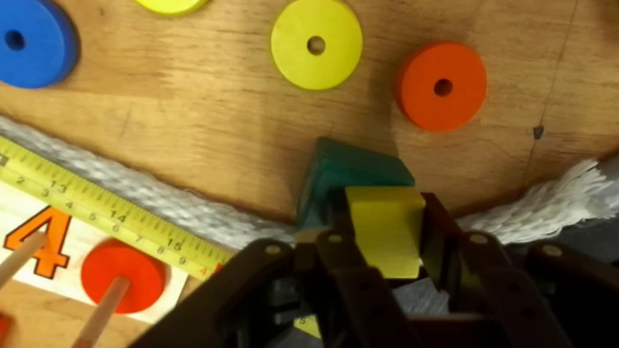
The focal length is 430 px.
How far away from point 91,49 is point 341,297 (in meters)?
0.147

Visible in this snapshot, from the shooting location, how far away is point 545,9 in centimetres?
17.1

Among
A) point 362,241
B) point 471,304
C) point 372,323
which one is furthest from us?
point 362,241

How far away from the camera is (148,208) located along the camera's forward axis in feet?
0.613

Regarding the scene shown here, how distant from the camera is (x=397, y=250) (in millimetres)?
157

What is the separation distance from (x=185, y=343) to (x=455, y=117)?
0.448 ft

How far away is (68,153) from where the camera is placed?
18.0cm

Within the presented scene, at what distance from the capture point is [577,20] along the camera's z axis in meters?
0.173

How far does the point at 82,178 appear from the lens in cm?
17.5

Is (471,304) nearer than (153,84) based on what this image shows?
Yes

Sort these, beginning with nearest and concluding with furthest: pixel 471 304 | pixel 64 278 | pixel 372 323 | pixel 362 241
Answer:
pixel 372 323 < pixel 471 304 < pixel 362 241 < pixel 64 278

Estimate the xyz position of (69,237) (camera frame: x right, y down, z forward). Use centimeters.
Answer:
(-10.8, 2.9, 19.3)

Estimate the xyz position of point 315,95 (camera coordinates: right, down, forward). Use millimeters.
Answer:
(3, -34, 183)

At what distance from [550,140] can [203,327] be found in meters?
0.173

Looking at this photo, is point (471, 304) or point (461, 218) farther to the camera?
point (461, 218)

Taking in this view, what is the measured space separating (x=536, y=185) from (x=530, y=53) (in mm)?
62

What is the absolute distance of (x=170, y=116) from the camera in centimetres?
18.5

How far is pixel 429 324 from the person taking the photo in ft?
0.313

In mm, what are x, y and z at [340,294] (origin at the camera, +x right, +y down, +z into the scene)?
(7, 27, 95)

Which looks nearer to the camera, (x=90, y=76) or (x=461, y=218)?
(x=90, y=76)

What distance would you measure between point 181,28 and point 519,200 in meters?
0.170

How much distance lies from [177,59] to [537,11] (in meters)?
0.147

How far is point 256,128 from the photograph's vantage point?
0.617 feet
